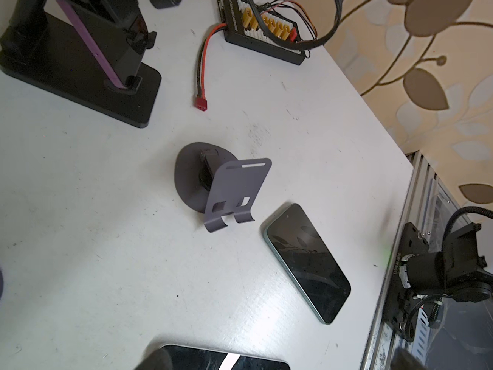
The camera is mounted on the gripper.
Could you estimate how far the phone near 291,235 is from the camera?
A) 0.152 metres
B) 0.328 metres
B
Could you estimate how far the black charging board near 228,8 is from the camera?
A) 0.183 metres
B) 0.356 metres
B
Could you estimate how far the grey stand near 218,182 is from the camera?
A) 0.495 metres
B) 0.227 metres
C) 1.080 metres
B
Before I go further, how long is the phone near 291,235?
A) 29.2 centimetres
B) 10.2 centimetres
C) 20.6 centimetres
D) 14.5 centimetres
D
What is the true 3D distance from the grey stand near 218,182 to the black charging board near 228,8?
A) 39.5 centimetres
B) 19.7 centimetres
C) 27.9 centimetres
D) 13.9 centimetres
C
